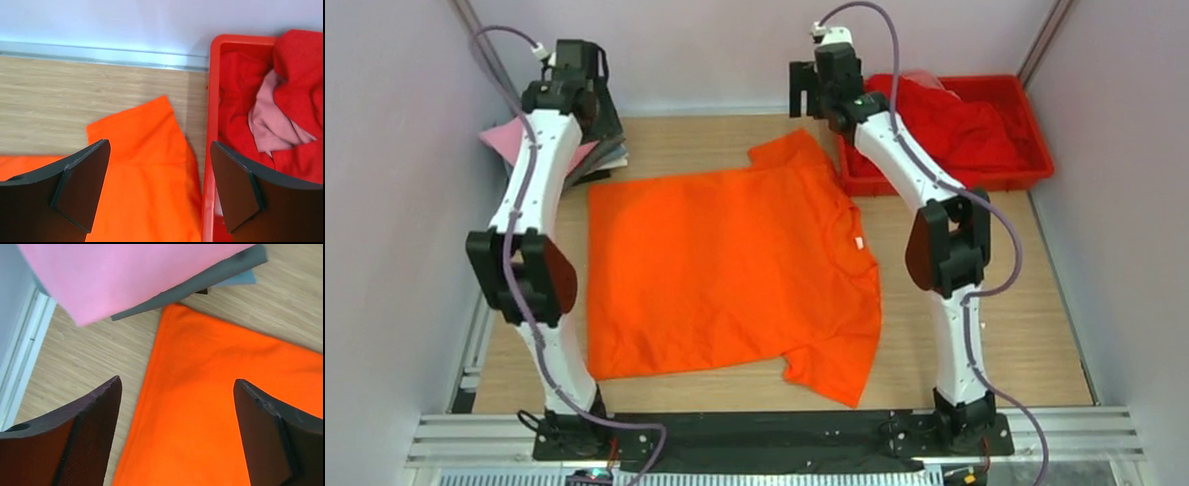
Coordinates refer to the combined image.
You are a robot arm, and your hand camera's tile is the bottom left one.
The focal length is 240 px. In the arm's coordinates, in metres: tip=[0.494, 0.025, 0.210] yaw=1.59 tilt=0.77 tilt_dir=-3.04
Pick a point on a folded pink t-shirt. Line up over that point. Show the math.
Folded pink t-shirt: at (142, 253)
Where the gripper would land: (192, 352)
Error right in the image ≈ -0.036 m
Error up in the image ≈ 0.095 m
Image right, in the arm's axes = (cos(yaw), sin(yaw)) = (cos(1.59), sin(1.59)) = (-0.019, 1.000)
Image up, in the arm's axes = (-sin(yaw), cos(yaw)) = (-1.000, -0.019)
Move = error right × image right + error up × image up = -0.036 × (-0.019, 1.000) + 0.095 × (-1.000, -0.019) = (-0.094, -0.038) m
Target = tip + move = (0.494, 0.025) + (-0.094, -0.038) = (0.400, -0.013) m
Distance to move = √((-0.094)² + (-0.038)²) = 0.101 m
Lined up to begin with (within 0.02 m)? 0.101 ≥ 0.02, so no
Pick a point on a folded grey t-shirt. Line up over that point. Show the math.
Folded grey t-shirt: at (234, 268)
Where the gripper would land: (192, 352)
Error right in the image ≈ 0.045 m
Error up in the image ≈ 0.091 m
Image right, in the arm's axes = (cos(yaw), sin(yaw)) = (cos(1.59), sin(1.59)) = (-0.019, 1.000)
Image up, in the arm's axes = (-sin(yaw), cos(yaw)) = (-1.000, -0.019)
Move = error right × image right + error up × image up = 0.045 × (-0.019, 1.000) + 0.091 × (-1.000, -0.019) = (-0.092, 0.043) m
Target = tip + move = (0.494, 0.025) + (-0.092, 0.043) = (0.402, 0.068) m
Distance to move = √((-0.092)² + 0.043²) = 0.102 m
Lined up to begin with (within 0.02 m)? 0.102 ≥ 0.02, so no
